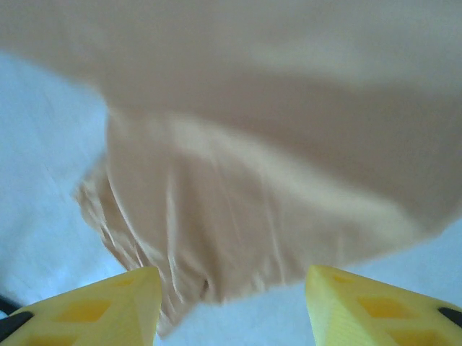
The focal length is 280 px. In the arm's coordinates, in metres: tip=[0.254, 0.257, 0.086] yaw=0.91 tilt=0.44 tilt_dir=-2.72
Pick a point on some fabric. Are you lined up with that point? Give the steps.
Fabric: at (284, 133)
Where the gripper would land: (279, 208)
Error right in the picture ≈ 0.002 m
Error up in the picture ≈ 0.040 m
Picture right, in the arm's axes = (cos(yaw), sin(yaw)) = (cos(0.91), sin(0.91)) = (0.614, 0.790)
Picture up, in the arm's axes = (-sin(yaw), cos(yaw)) = (-0.790, 0.614)
Move = error right · picture right + error up · picture up = 0.002 · (0.614, 0.790) + 0.040 · (-0.790, 0.614) = (-0.030, 0.026) m
Goal = tip + move = (0.254, 0.257) + (-0.030, 0.026) = (0.224, 0.283) m
Length of the move = √((-0.030)² + 0.026²) = 0.040 m
Lined up (within 0.02 m)? 0.040 ≥ 0.02, so no
